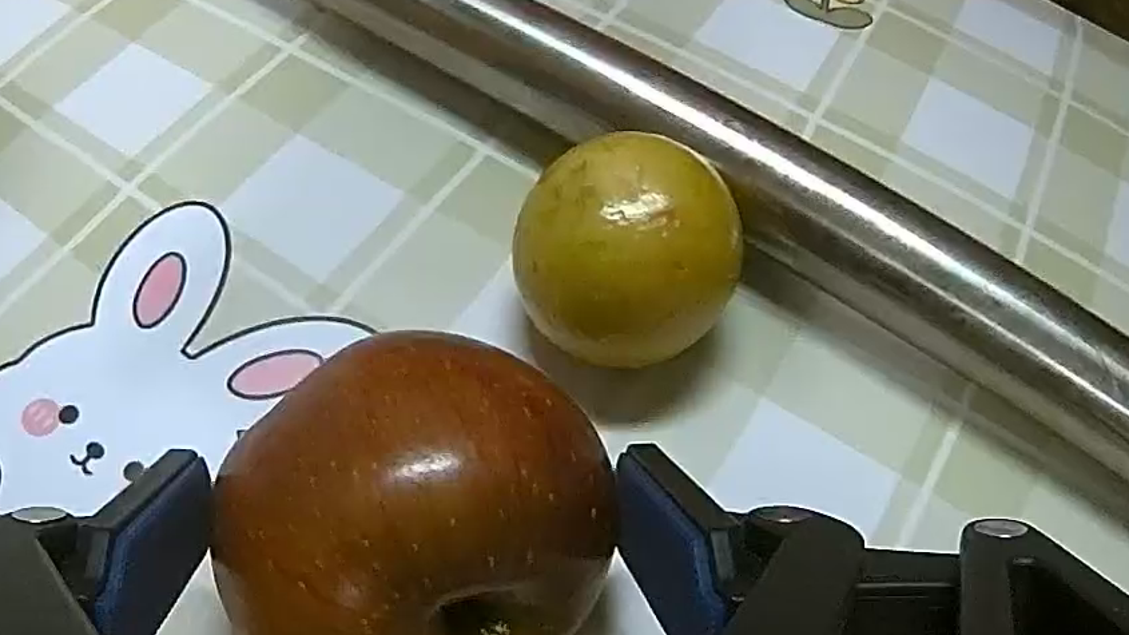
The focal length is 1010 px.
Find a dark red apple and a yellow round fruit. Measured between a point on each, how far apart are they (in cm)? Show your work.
Dark red apple: pixel (417, 520), depth ~ 12.2 cm
Yellow round fruit: pixel (625, 254), depth ~ 19.0 cm
Offset across the image ~ 5.1 cm
Depth offset = 19.0 - 12.2 = 6.8 cm
Distance = sqrt(offset across the image**2 + depth offset**2) = sqrt(5.1**2 + 6.8**2) = 8.5 cm
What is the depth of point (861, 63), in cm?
27.2
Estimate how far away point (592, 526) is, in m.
0.132
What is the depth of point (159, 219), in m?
0.246
